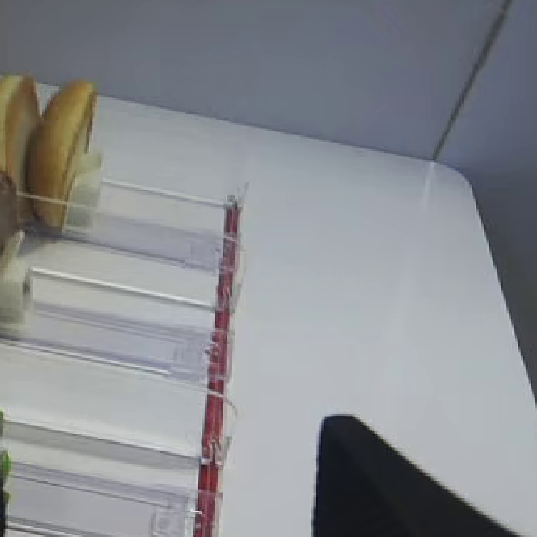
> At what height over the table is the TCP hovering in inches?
9.7 inches
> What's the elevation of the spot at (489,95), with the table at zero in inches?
2.9 inches
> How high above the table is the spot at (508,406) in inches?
0.0 inches
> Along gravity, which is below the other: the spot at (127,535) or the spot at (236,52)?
the spot at (127,535)
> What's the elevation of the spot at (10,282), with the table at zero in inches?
1.8 inches
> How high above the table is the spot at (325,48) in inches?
3.2 inches
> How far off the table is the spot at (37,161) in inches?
2.6 inches
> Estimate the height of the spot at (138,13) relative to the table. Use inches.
3.1 inches
